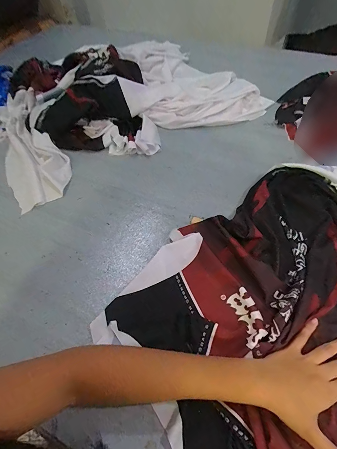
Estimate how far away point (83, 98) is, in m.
0.613
